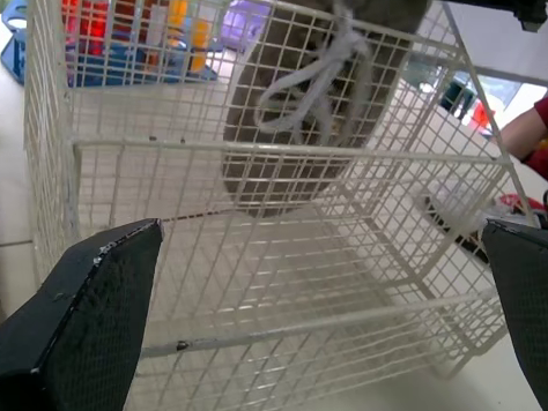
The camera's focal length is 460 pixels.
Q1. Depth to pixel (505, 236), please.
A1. 9.1 cm

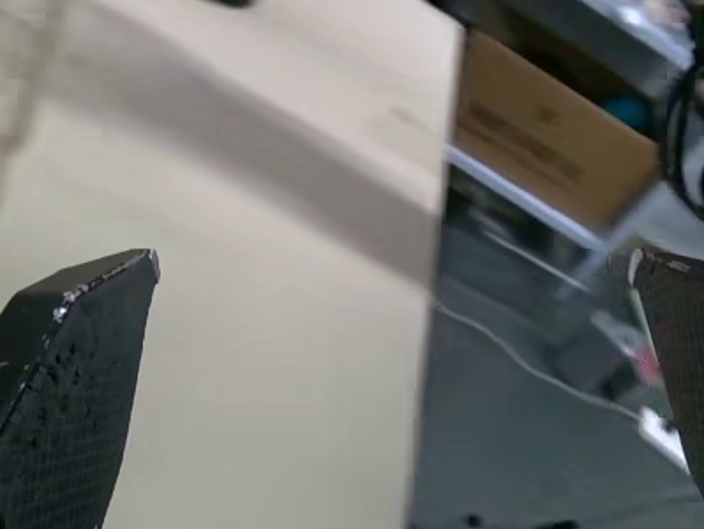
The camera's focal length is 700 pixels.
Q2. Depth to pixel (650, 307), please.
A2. 10.2 cm

